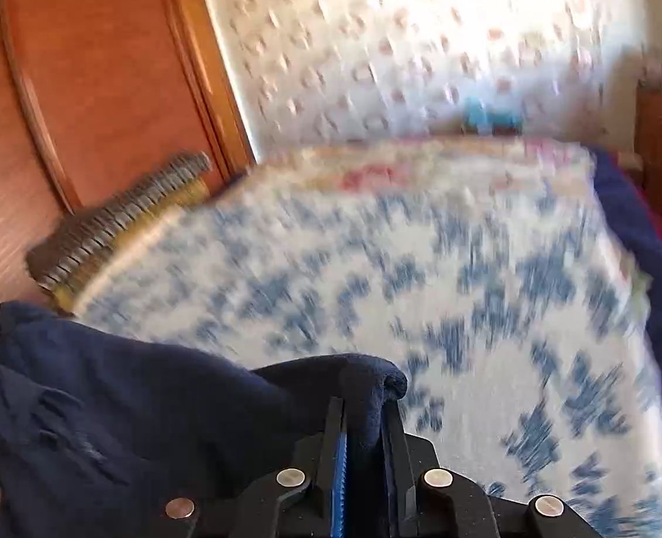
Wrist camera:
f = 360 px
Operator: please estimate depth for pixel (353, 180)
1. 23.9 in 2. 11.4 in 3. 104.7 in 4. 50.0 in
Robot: 4
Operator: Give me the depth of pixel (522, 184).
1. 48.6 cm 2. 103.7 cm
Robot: 2
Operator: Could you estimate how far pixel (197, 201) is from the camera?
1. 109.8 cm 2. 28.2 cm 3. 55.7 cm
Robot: 3
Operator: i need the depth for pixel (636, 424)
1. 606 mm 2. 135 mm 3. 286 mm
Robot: 2
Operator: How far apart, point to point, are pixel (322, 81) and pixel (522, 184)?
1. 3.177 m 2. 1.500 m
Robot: 2
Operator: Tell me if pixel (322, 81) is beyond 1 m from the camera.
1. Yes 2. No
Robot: 1
